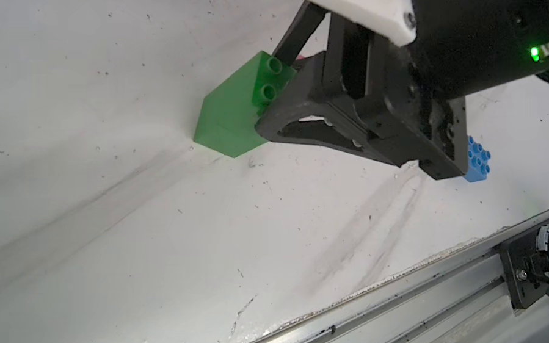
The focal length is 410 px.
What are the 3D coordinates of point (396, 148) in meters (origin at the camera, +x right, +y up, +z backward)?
(0.049, 0.009, -0.164)

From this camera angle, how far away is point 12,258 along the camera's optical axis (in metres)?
0.206

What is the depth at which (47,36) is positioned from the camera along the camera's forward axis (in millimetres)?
230

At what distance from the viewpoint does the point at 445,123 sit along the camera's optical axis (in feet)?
0.539

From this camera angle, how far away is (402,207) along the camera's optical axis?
0.376m

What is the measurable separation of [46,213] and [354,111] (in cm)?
16.7

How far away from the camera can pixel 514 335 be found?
44.2 cm

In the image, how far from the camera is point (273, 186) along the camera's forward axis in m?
0.300

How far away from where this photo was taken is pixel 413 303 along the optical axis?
365mm

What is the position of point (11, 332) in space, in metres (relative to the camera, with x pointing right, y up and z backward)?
(-0.125, -0.071, -0.202)

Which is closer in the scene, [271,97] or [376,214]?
[271,97]

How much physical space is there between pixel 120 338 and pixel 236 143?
122 millimetres

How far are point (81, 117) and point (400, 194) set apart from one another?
0.892ft

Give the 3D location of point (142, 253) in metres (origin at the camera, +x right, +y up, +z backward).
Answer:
(-0.075, -0.044, -0.241)

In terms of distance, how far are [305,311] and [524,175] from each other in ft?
1.266

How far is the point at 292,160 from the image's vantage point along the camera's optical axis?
1.031 ft

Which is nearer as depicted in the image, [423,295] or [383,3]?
[383,3]

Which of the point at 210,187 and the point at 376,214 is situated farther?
the point at 376,214

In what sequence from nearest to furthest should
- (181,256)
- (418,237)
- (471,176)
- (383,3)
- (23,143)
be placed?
(383,3) → (23,143) → (181,256) → (418,237) → (471,176)

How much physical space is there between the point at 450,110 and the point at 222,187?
15.6 cm

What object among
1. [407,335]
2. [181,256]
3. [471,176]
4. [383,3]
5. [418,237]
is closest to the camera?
[383,3]

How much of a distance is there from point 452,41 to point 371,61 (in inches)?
1.19

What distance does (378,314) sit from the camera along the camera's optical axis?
1.115ft
